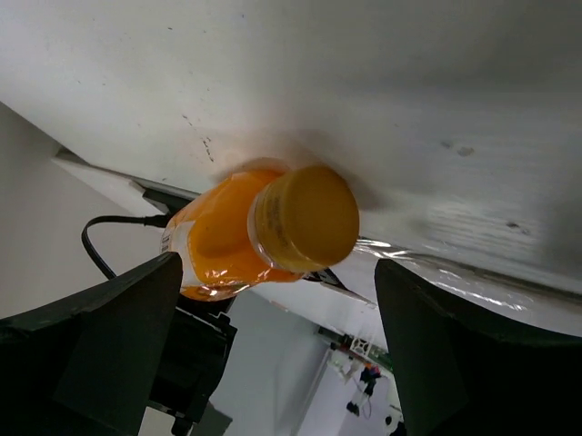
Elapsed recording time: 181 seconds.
Camera-to-spot at pixel (487, 143) range, in mm? Leave out the unit.
92
Which is nearest the camera out of the spot at pixel (514, 193) and the orange bottle near (228, 236)?
spot at pixel (514, 193)
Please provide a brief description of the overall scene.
An orange bottle with a cap of a similar colour lies beside a pale, marked surface, between two dark gripper fingers. A black device with a cable is visible at the lower left. Further items appear indistinctly in the background near the bottom of the picture.
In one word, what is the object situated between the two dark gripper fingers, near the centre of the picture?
Bottle
Estimate depth: the spot at pixel (424, 61). Answer in mm. Leave out the unit.
80
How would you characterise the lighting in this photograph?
Dim and uneven.
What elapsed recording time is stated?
The stated elapsed recording time is 181 seconds.
distance from camera to the spot at pixel (104, 223), in mm? Leave out the unit.
519
